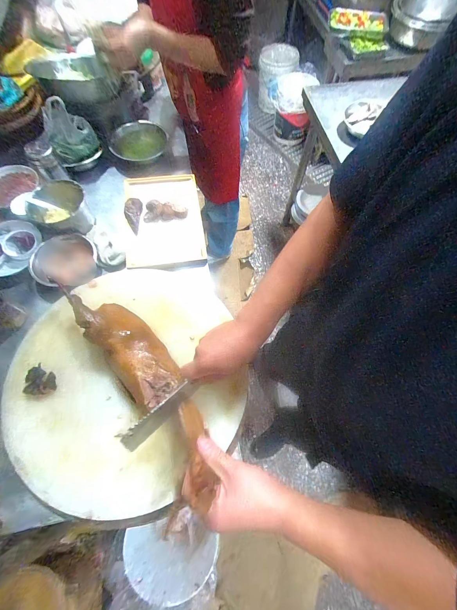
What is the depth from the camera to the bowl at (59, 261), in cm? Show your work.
Opposite edges: (28, 265), (97, 265)
Physical size across the line of sight: about 19.2 cm
Apparent size = 97 - 28 = 69 px
Focal length: about 260 px
Distance from the camera = focal length * physical size / apparent size = 260 * 19.2 / 69 = 72.3 cm
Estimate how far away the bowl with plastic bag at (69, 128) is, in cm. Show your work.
Opposite edges: (46, 100), (91, 166)
Physical size across the line of sight: about 25.6 cm
Apparent size = sqrt((91 - 46)^2 + (166 - 100)^2) = 80 px
Distance from the camera = focal length * physical size / apparent size = 260 * 25.6 / 80 = 83.2 cm
